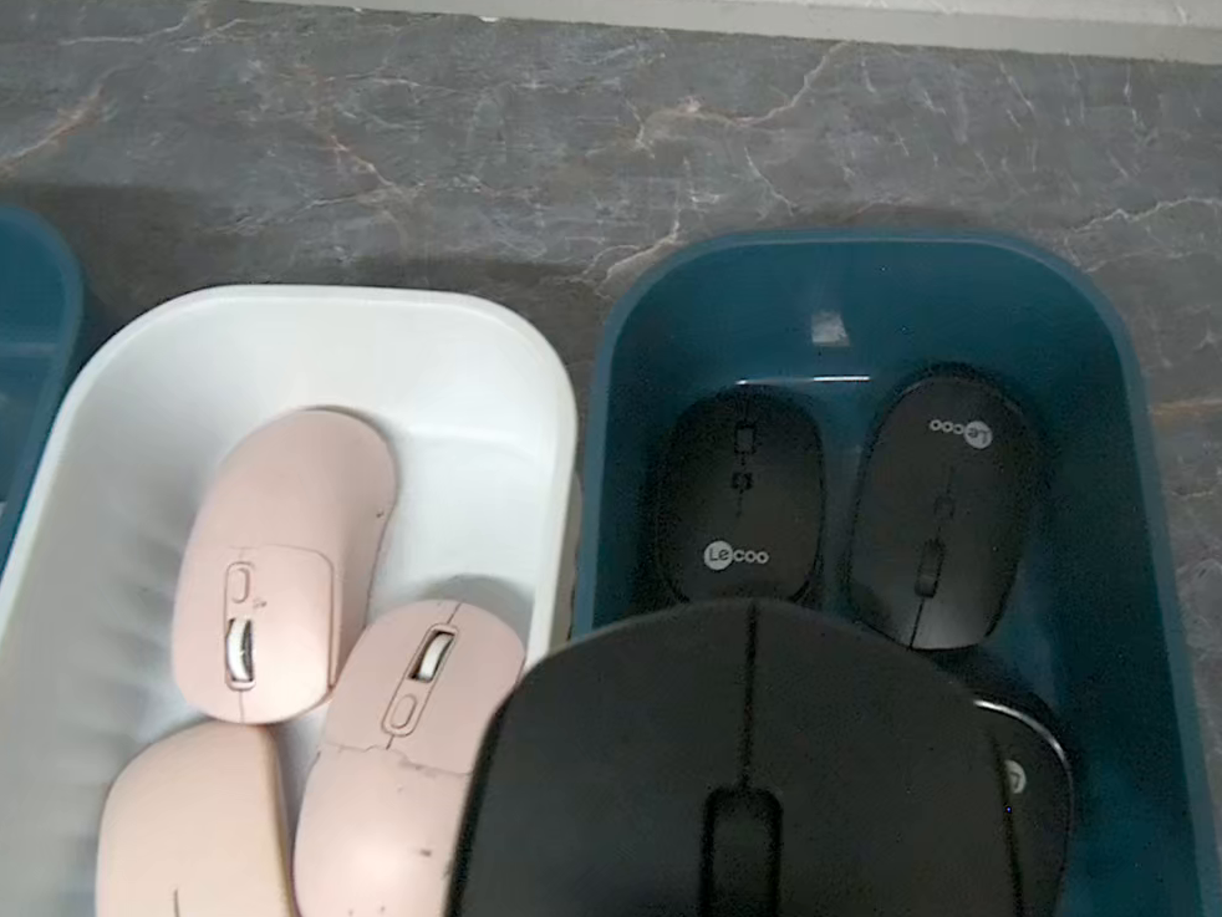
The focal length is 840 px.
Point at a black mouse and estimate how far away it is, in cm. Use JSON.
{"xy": [952, 457], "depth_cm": 27.5}
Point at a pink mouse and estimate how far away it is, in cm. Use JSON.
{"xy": [438, 658], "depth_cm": 26.3}
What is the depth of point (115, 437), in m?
0.27
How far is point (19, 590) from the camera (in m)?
0.24
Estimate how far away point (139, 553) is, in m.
0.28
